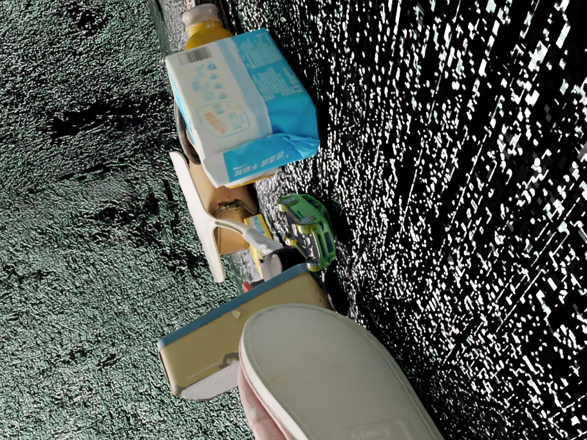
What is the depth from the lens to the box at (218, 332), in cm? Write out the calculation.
Edge pixels: (167, 380), (326, 293)
True size across the line of sight ≈ 17.5 cm
Size in pixels = √((326 − 167)² + (380 − 293)²) = 181 px
Focal length ≈ 590 px
Distance from the camera = focal length × true size / size in pixels = 590 × 17.5 / 181 = 57.0 cm
